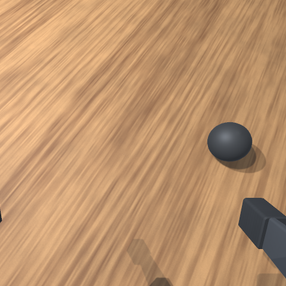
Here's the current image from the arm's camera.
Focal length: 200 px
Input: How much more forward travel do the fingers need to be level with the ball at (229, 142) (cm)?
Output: 11.6 centimetres
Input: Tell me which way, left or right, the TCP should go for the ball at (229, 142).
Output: right
